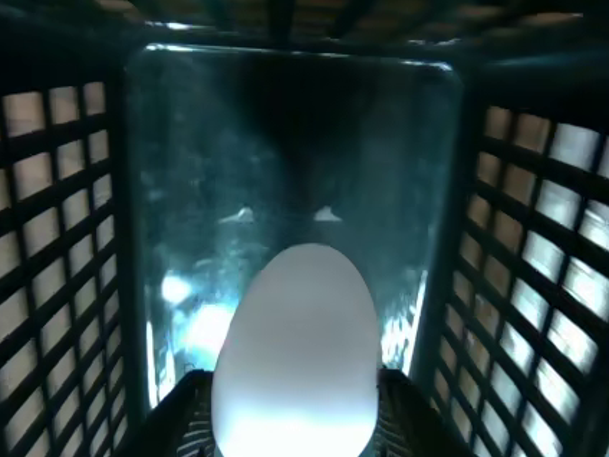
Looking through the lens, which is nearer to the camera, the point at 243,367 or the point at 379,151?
the point at 243,367

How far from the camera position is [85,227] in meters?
0.115

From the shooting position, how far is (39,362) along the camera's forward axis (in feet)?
0.326

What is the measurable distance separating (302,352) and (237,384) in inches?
0.55

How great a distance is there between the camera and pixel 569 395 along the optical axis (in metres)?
0.098

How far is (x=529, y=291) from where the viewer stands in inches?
4.33

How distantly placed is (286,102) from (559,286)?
85mm

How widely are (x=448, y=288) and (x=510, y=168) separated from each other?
0.047m

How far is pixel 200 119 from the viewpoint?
136 millimetres

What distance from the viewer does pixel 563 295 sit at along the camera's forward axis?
0.099 m

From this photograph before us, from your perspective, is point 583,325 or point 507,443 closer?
point 583,325

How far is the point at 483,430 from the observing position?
0.129m

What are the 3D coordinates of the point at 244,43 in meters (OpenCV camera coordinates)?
(-0.017, -0.051, 0.128)

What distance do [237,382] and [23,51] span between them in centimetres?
7.5

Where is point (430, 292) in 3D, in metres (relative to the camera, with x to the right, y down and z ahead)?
(0.042, 0.022, 0.159)

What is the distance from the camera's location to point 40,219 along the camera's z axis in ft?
0.314

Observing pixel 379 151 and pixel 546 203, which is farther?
pixel 379 151

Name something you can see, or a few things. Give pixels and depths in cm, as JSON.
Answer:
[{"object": "white spoon", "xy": [296, 359], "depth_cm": 8.9}]
